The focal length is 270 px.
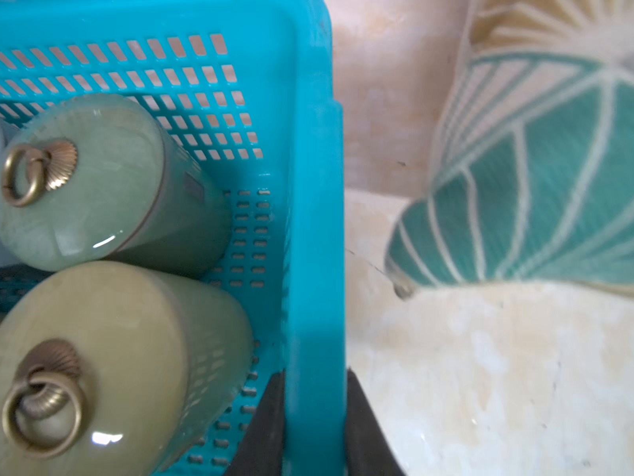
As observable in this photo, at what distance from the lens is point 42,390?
7.0 cm

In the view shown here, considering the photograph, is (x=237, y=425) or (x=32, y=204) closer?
(x=32, y=204)

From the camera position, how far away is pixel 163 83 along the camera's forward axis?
0.438 feet

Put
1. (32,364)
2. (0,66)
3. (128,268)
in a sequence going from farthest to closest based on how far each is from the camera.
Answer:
(0,66)
(128,268)
(32,364)

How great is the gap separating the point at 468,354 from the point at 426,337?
0.026 metres

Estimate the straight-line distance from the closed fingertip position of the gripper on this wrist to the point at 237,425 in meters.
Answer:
0.072

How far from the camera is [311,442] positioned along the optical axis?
2.56 inches

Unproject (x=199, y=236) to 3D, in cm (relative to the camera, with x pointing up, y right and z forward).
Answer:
(0.1, -6.3, 14.0)

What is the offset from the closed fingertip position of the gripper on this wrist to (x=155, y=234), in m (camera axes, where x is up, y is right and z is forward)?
(0.051, -0.067, 0.016)

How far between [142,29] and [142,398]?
0.460ft

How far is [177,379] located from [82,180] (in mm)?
81

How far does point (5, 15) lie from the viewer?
0.112 m

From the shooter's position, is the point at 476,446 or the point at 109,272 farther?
the point at 476,446

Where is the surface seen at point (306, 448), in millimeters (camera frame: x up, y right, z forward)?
(-47, -3, 65)

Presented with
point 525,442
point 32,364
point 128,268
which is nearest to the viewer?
point 32,364

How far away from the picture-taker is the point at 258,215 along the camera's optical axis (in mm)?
180

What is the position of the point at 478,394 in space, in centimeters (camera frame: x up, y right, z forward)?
(-8.6, 9.4, 15.9)

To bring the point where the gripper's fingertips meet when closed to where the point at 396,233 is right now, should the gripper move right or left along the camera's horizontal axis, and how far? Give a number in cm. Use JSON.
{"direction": "right", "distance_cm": 3.0}

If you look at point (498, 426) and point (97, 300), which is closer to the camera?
point (97, 300)

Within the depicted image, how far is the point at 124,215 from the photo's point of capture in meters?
0.102

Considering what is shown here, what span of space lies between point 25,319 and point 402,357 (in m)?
0.173

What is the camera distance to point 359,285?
0.578 feet

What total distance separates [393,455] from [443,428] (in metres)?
0.123

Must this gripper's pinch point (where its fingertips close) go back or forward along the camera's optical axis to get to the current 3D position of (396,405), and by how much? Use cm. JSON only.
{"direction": "forward", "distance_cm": 6.4}

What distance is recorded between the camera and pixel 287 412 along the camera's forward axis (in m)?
0.067

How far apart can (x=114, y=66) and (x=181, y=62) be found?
1.34 inches

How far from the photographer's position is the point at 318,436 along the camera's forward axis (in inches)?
2.57
